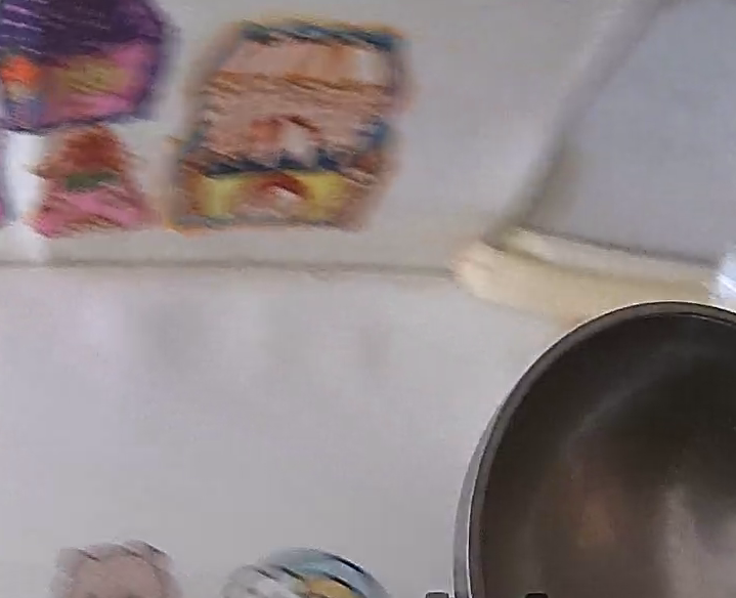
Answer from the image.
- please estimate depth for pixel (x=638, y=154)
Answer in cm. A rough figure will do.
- About 30 cm from the camera.
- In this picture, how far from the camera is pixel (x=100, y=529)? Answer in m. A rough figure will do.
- Close to 0.24 m.
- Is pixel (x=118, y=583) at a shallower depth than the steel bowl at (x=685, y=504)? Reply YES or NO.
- NO.
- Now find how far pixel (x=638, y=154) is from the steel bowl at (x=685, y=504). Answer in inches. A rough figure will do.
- Straight line: 7 in.
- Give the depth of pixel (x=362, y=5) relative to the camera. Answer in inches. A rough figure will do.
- The depth is 9 in.
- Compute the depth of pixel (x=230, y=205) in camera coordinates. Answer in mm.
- 290 mm, roughly.
